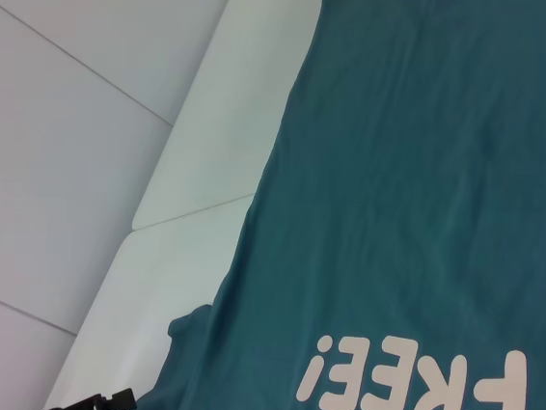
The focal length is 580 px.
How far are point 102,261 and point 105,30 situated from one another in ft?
1.23

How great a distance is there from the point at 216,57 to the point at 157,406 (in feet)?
2.04

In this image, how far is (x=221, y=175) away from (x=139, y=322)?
207mm

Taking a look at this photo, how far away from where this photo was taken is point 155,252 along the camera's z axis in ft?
2.54

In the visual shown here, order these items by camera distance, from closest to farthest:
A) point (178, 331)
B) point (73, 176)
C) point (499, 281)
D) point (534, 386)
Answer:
point (534, 386) → point (499, 281) → point (178, 331) → point (73, 176)

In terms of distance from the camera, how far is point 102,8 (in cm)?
94.9

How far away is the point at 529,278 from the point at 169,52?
81.7 cm

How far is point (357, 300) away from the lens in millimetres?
432

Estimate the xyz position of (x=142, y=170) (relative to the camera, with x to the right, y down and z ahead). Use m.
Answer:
(-0.217, -0.058, 0.967)

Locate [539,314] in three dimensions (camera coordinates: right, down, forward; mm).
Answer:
(144, 59, 319)

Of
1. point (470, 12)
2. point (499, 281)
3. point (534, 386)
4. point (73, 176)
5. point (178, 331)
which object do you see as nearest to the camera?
point (534, 386)

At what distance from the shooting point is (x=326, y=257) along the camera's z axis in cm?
48.6

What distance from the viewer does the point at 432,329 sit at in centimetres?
36.8

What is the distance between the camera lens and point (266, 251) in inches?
22.11

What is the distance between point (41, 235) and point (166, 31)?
1.347ft

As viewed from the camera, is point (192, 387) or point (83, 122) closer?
point (192, 387)

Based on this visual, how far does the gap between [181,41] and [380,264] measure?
0.73 metres

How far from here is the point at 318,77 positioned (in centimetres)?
65.3

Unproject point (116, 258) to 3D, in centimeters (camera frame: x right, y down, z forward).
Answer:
(-23.7, 8.0, 88.1)

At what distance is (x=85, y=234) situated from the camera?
0.90 m

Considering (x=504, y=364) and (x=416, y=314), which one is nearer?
(x=504, y=364)

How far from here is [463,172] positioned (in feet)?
1.36
